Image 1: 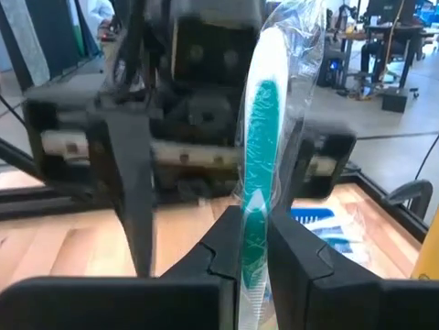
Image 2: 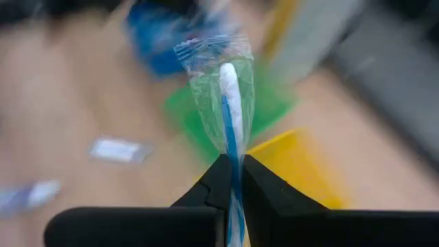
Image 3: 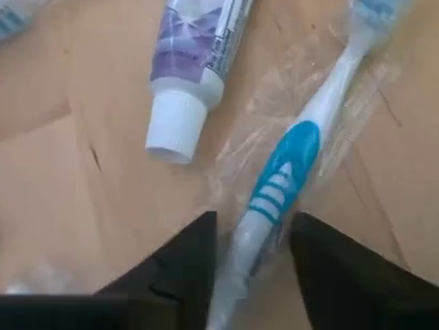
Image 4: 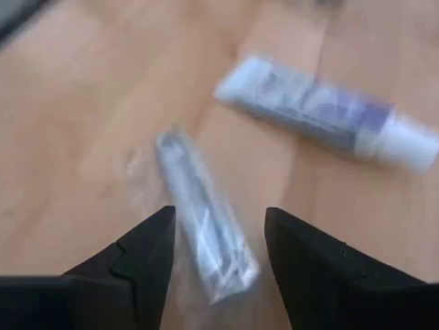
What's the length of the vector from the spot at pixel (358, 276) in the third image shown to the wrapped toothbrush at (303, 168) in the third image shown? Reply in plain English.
The Euclidean distance from the spot at pixel (358, 276) in the third image shown to the wrapped toothbrush at (303, 168) in the third image shown measures 36 mm.
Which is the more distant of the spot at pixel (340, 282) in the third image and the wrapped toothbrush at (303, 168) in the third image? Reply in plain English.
Depth comparison of the spot at pixel (340, 282) in the third image and the wrapped toothbrush at (303, 168) in the third image: the farther is the wrapped toothbrush at (303, 168) in the third image.
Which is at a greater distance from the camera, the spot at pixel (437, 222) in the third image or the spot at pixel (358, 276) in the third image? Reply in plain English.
Comparing how far the spot at pixel (437, 222) in the third image and the spot at pixel (358, 276) in the third image are from the camera, the farther is the spot at pixel (437, 222) in the third image.
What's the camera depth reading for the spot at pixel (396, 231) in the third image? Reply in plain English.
The spot at pixel (396, 231) in the third image appears at a camera distance of 97 mm.
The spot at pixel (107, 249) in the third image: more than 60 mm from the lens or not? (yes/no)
Yes.
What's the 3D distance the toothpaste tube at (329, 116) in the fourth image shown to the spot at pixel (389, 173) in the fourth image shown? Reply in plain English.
Straight-line distance, the toothpaste tube at (329, 116) in the fourth image shown to the spot at pixel (389, 173) in the fourth image shown: 35 mm.
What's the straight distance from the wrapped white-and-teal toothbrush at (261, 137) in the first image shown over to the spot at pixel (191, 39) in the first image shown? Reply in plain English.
From the wrapped white-and-teal toothbrush at (261, 137) in the first image shown to the spot at pixel (191, 39) in the first image shown it is 80 mm.
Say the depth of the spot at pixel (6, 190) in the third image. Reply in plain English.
The scene depth at the spot at pixel (6, 190) in the third image is 123 mm.
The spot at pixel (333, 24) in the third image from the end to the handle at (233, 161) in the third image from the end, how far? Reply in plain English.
Straight-line distance, the spot at pixel (333, 24) in the third image from the end to the handle at (233, 161) in the third image from the end: 292 mm.
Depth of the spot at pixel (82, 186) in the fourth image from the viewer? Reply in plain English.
The distance between the camera and the spot at pixel (82, 186) in the fourth image comes out to 124 mm.
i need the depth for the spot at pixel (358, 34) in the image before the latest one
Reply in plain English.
As far as I can tell, the spot at pixel (358, 34) in the image before the latest one is 100 mm from the camera.
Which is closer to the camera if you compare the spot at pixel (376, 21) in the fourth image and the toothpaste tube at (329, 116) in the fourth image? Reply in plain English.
Out of the spot at pixel (376, 21) in the fourth image and the toothpaste tube at (329, 116) in the fourth image, closest to the camera is the toothpaste tube at (329, 116) in the fourth image.
